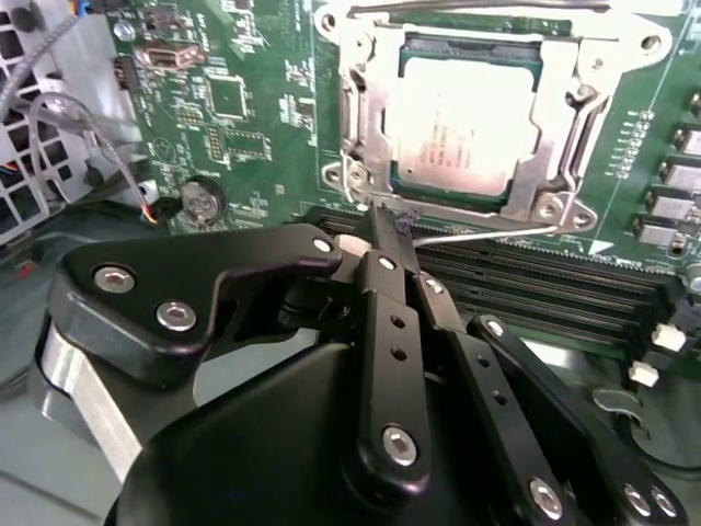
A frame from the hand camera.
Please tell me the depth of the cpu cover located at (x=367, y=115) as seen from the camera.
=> 0.149 metres.
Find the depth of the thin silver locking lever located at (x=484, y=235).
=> 0.165 metres.
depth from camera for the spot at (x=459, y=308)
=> 0.191 metres.
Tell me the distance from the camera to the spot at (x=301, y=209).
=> 0.193 metres.
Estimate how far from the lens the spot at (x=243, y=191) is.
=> 0.198 metres.
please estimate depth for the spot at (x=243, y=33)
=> 0.154 metres.
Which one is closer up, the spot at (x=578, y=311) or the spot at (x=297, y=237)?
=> The spot at (x=297, y=237).
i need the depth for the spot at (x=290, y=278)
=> 0.105 metres.
